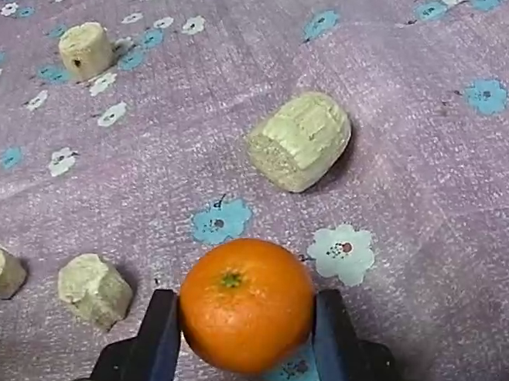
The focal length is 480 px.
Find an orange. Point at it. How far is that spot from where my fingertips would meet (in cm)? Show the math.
Where the fingertips would meet: pixel (247, 316), depth ~ 12.9 cm
Orange: pixel (249, 304), depth ~ 10.0 cm
Forward = object depth - fingertip depth = 10.0 - 12.9 = -2.9 cm
Right of the fingertips ~ 0.0 cm
Down from the fingertips ~ -1.1 cm
Distance = sqrt(forward**2 + right**2 + down**2) = sqrt((-2.9)**2 + 0.0**2 + (-1.1)**2) = 3.1 cm
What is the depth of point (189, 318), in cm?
10.4
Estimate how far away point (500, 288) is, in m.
0.118
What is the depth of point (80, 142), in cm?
24.2
